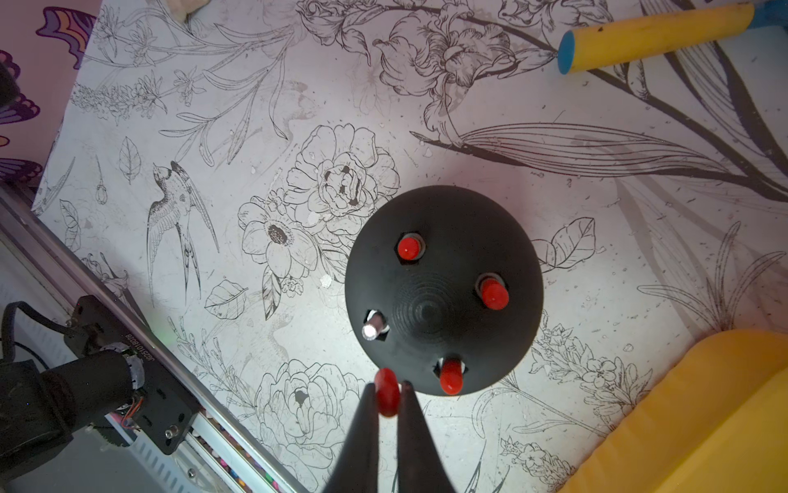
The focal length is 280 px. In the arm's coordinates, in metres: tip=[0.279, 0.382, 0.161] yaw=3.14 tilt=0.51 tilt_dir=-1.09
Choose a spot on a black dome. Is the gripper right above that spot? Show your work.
Black dome: at (444, 290)
Spot straight below the gripper: (406, 358)
Error right in the picture ≈ 0.017 m
Error up in the picture ≈ 0.031 m
Picture right, in the arm's axes = (cos(yaw), sin(yaw)) = (cos(3.14), sin(3.14)) = (-1.000, 0.002)
Picture up, in the arm's axes = (-sin(yaw), cos(yaw)) = (-0.002, -1.000)
Move = error right × picture right + error up × picture up = 0.017 × (-1.000, 0.002) + 0.031 × (-0.002, -1.000) = (-0.017, -0.031) m
Target = tip + move = (0.279, 0.382) + (-0.017, -0.031) = (0.262, 0.351) m
Distance to move = √((-0.017)² + (-0.031)²) = 0.035 m
Lined up (within 0.02 m)? 0.035 ≥ 0.02, so no
